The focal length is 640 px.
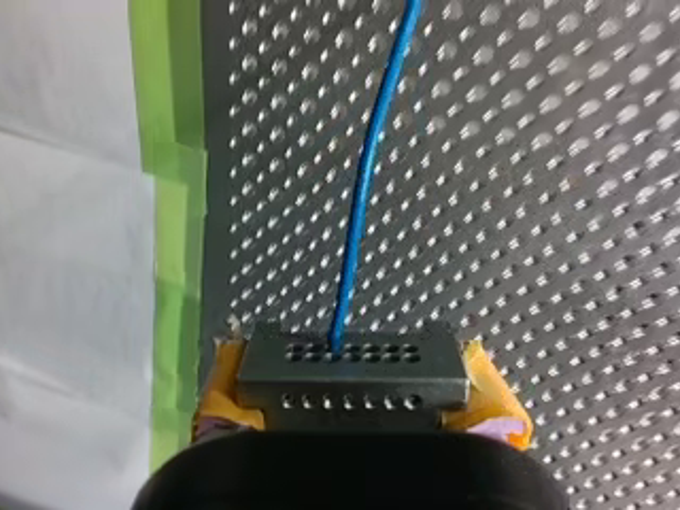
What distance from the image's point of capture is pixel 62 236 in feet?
1.695

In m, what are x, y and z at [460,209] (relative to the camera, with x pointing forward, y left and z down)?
(0.388, -0.073, -0.028)

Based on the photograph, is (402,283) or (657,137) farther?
(402,283)

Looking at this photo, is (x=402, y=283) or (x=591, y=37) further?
(x=402, y=283)

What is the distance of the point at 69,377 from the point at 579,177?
0.470m

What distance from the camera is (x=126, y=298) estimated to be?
51.4cm

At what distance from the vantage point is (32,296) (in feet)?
1.856

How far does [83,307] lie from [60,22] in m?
0.228

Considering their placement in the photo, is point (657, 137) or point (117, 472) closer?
point (657, 137)

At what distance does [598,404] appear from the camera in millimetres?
408

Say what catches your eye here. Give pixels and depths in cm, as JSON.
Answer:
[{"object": "connector", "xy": [353, 362], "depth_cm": 11.6}]

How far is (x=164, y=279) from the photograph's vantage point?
19.25 inches

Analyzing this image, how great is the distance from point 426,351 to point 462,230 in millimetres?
283

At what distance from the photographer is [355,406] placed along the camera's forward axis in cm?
11.2

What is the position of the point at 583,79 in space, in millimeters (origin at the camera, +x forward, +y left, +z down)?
(338, -127, -92)

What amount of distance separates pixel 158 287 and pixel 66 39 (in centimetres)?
18.5

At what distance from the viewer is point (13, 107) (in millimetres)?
480

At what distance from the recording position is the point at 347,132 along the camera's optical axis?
0.394 m
